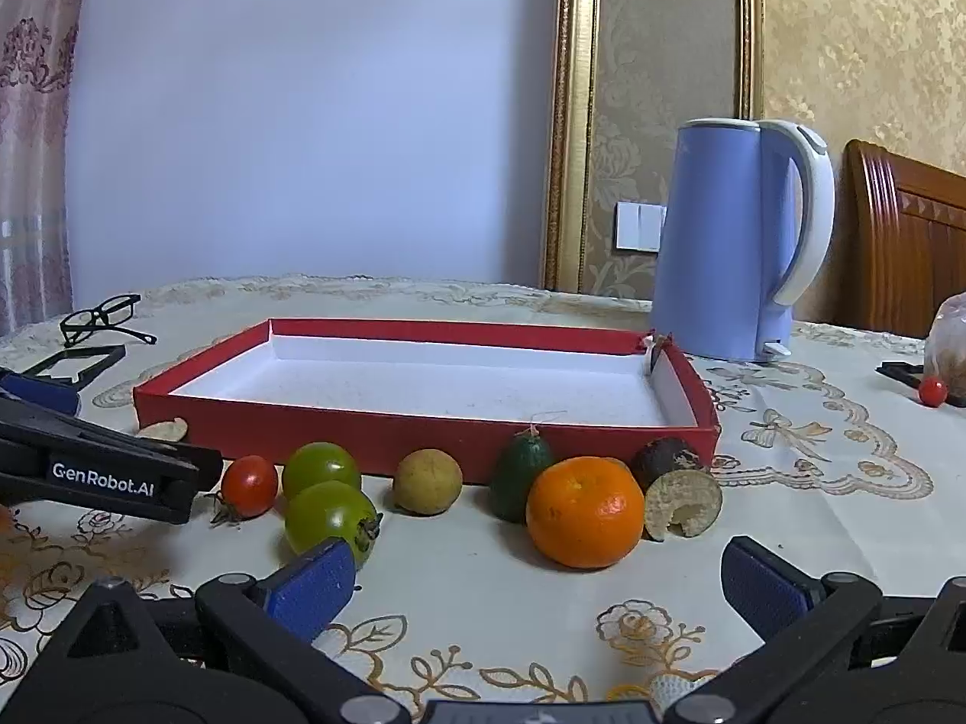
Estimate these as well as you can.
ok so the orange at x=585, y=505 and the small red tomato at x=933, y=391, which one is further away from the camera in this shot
the small red tomato
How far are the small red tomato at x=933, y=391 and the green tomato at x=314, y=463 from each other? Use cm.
about 48.4 centimetres
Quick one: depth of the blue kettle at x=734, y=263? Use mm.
about 495 millimetres
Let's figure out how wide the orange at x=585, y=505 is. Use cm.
about 4.4 centimetres
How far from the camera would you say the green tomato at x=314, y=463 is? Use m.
about 0.218 metres
